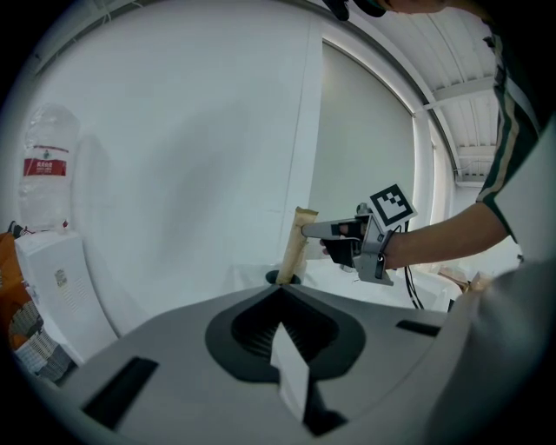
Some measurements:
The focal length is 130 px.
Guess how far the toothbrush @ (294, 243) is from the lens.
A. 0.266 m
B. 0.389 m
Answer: A
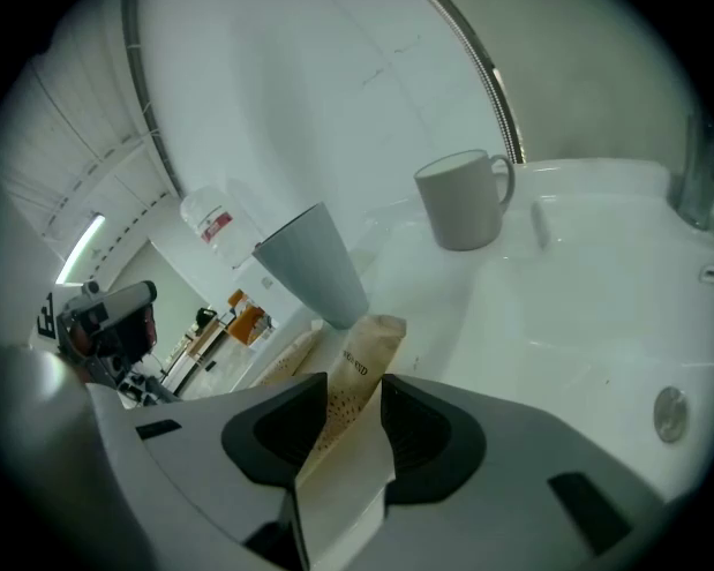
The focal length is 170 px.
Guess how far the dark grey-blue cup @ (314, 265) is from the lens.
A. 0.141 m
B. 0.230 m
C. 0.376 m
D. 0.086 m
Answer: A
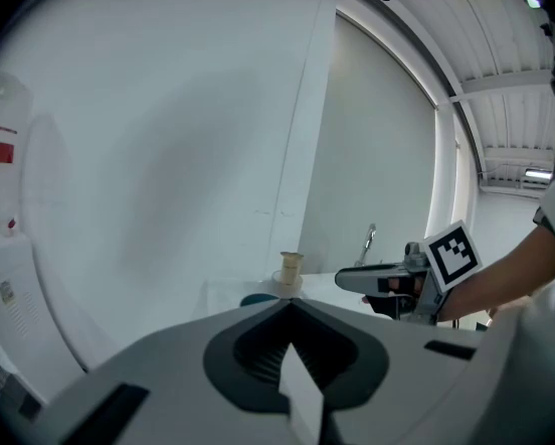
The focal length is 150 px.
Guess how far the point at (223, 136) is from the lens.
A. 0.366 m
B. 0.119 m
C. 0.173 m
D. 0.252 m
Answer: A
